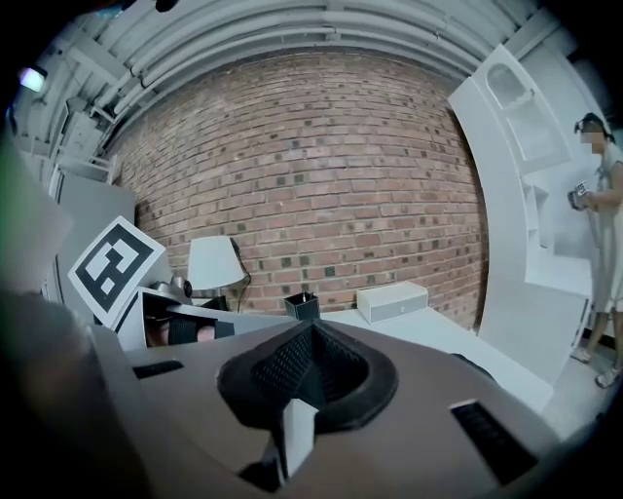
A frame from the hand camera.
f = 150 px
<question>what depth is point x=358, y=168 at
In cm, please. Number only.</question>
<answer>59.6</answer>
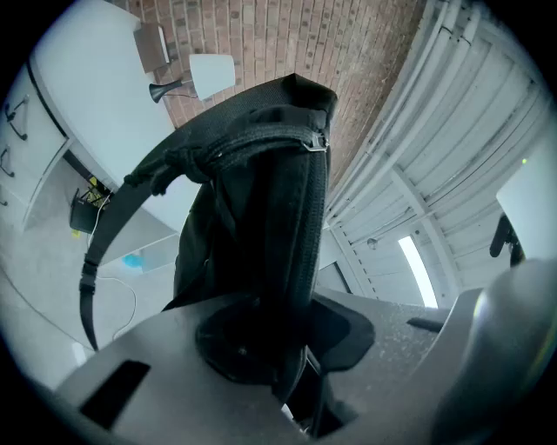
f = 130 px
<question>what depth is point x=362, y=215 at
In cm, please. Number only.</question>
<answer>207.6</answer>
